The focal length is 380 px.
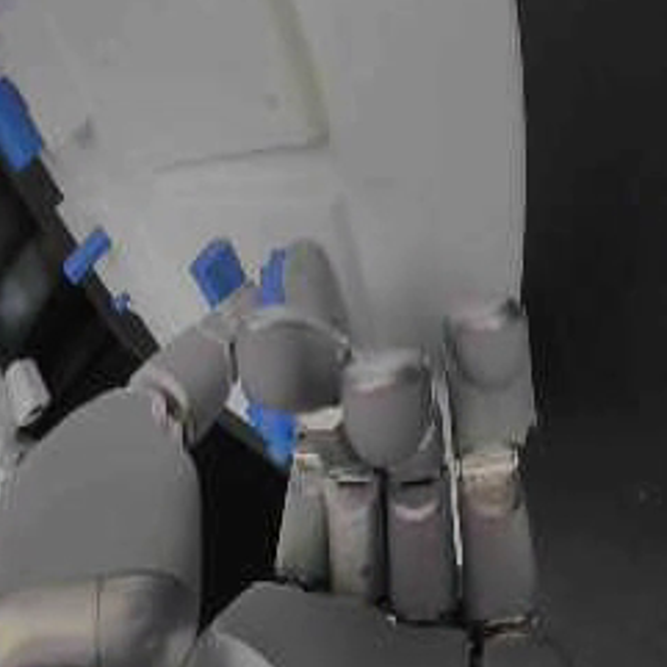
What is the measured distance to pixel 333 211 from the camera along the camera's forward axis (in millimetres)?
127

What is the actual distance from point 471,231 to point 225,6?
86 millimetres

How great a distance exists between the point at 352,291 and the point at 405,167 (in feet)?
0.163

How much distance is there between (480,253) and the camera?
0.356 ft

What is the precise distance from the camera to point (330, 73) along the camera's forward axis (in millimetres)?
99

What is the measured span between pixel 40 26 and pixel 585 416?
0.291 meters

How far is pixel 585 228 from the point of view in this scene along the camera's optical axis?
0.086 m

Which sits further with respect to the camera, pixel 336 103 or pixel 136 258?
pixel 136 258

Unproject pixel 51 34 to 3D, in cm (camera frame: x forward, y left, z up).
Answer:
(13.8, 14.0, 13.1)

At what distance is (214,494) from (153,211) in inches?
27.61

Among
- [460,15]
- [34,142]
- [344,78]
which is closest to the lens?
[460,15]

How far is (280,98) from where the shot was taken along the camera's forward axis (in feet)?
0.324

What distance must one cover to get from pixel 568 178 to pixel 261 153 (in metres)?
0.097

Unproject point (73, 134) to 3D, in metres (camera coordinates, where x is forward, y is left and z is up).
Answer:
(0.180, 0.152, 0.101)

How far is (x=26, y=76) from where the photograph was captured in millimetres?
180

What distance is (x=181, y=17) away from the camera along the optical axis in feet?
0.320

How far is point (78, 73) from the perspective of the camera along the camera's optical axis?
147mm

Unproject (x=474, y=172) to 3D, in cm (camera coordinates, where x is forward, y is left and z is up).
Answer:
(9.5, -3.8, 3.4)

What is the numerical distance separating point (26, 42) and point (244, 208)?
17.9cm

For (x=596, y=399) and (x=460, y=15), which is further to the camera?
(x=596, y=399)

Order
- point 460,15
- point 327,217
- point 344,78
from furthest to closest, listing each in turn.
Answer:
point 327,217
point 344,78
point 460,15

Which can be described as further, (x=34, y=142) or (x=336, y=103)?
(x=34, y=142)

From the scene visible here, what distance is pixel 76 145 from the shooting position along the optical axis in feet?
0.665
